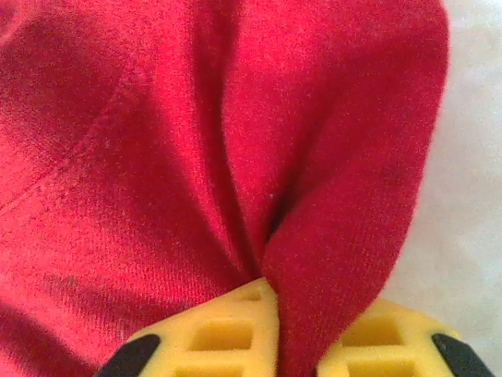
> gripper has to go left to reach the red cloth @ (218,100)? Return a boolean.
True
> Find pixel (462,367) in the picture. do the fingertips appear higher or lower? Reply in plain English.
In the picture, the fingertips appear higher than pixel (462,367).
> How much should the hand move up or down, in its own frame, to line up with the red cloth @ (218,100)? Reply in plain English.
The up/down move of the end effector in its own frame that lines it up with the red cloth @ (218,100) is 0.046 m up.
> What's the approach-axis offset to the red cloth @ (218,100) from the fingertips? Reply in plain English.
The fingertips would draw level with the red cloth @ (218,100) after a forward move of 0.019 m.
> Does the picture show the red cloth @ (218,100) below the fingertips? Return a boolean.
False.
